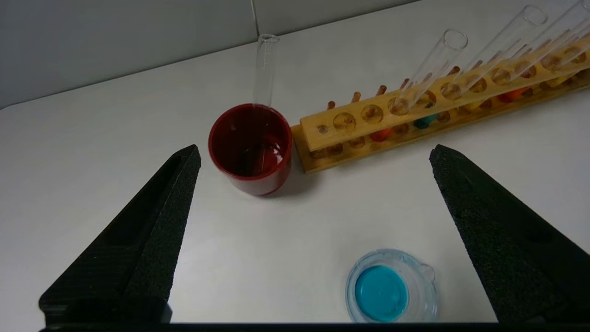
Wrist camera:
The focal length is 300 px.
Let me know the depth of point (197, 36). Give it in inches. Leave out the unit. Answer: 15.8
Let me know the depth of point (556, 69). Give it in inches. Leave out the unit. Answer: 12.6
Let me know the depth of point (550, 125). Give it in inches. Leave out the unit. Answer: 15.2
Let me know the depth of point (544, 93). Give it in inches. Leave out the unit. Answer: 15.3
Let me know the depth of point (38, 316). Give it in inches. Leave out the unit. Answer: 12.8
